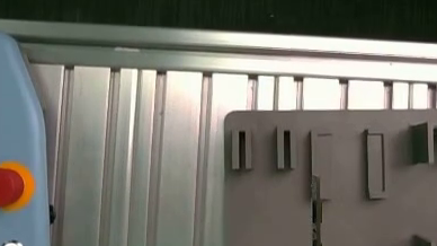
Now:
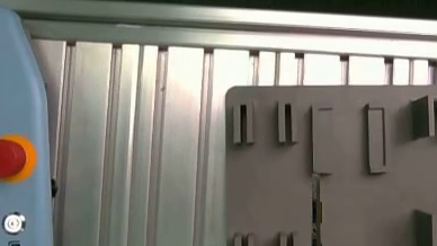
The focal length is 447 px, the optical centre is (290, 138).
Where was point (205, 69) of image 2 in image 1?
[204, 93]
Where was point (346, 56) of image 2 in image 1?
[345, 80]
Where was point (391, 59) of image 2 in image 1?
[390, 82]
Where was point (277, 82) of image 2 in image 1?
[276, 107]
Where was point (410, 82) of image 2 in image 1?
[409, 107]
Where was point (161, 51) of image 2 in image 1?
[160, 75]
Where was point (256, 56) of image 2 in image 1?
[255, 80]
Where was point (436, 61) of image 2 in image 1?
[436, 84]
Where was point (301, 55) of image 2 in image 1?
[300, 79]
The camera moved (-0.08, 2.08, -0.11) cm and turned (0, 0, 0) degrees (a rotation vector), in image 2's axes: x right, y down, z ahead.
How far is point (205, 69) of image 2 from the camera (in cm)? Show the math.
In image 1: (204, 93)
Lens distortion: small
With the camera's turn undone = (204, 93) rotated by (0, 0, 0) degrees = (204, 93)
Parallax in y = 93 - 69 = 24 px
Pixels from centre = 93 - 138 = -45 px
Depth = (focal length · move down - pixels from centre · move ahead) / parallax = (447 · 2.08 - (-45) · (-0.11)) / 24 = (929.76 - 4.95) / 24 = 924.81 / 24 = 38.5 cm
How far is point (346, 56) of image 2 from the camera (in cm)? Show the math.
In image 1: (345, 80)
Lens distortion: small
With the camera's turn undone = (345, 80) rotated by (0, 0, 0) degrees = (345, 80)
Parallax in y = 80 - 56 = 24 px
Pixels from centre = 80 - 138 = -58 px
Depth = (focal length · move down - pixels from centre · move ahead) / parallax = (447 · 2.08 - (-58) · (-0.11)) / 24 = (929.76 - 6.38) / 24 = 923.38 / 24 = 38.5 cm
